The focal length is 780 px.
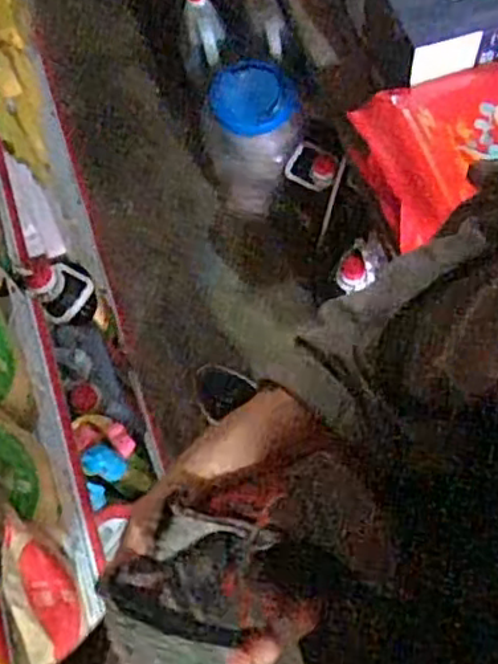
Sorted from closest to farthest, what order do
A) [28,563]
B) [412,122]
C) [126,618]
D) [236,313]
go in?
[126,618] < [28,563] < [412,122] < [236,313]

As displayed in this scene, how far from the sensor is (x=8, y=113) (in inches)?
53.80

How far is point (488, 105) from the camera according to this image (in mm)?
986

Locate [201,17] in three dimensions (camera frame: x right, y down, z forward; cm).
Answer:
(-10.0, -66.2, 157.8)

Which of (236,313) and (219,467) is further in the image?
(236,313)

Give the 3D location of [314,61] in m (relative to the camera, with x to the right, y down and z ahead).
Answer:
(0.113, -0.466, 1.290)

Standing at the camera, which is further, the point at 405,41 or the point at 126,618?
the point at 405,41

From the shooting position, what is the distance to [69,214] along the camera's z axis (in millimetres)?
1533

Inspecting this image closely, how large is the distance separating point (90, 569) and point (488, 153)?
698 mm

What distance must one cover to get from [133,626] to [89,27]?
6.198 feet

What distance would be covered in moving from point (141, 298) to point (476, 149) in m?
0.810

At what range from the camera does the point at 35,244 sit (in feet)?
4.020

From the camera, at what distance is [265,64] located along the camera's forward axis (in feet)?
4.813

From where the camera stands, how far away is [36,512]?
0.873 m

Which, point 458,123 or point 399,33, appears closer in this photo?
point 458,123

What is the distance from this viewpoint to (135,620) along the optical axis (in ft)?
1.270

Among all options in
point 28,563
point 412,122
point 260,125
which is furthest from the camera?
point 260,125

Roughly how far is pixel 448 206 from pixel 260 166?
0.623 metres

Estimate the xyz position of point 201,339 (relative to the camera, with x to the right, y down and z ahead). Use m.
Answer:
(-0.093, 0.012, 1.596)

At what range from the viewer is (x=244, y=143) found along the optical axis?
1.509 m

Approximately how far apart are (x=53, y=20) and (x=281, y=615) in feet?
6.147

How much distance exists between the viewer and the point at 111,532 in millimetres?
1157

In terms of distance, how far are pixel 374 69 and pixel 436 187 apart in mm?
374
